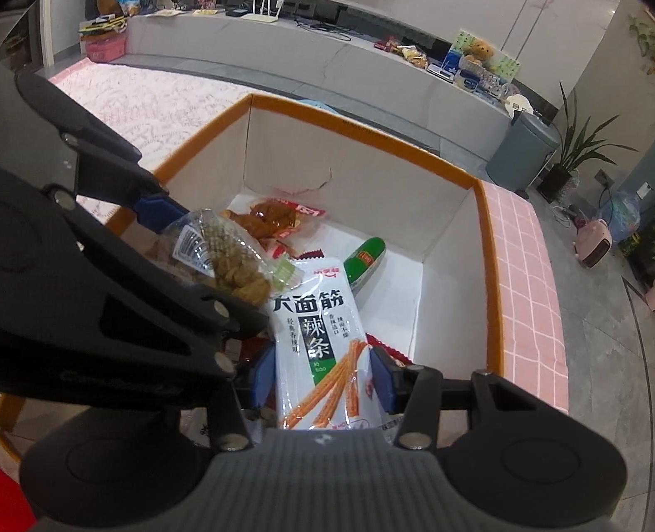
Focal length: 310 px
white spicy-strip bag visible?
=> Yes
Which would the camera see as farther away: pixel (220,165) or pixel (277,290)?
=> Pixel (220,165)
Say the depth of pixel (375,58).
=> About 1.304 meters
